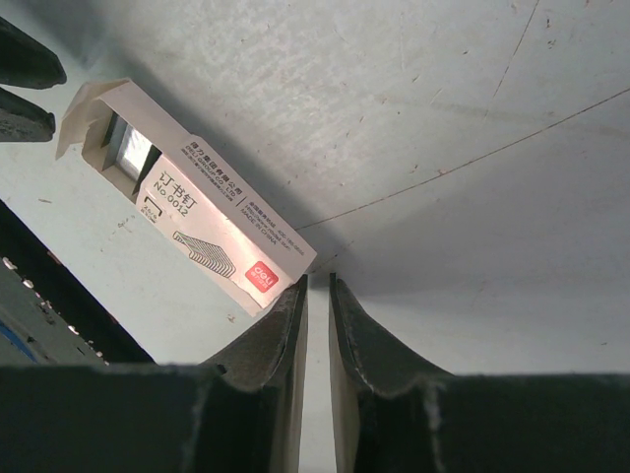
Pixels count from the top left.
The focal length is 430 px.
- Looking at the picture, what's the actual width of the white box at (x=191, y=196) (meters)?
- 0.030 m
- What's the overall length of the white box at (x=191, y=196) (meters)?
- 0.082 m
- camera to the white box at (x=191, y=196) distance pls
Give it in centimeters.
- 12.3 cm
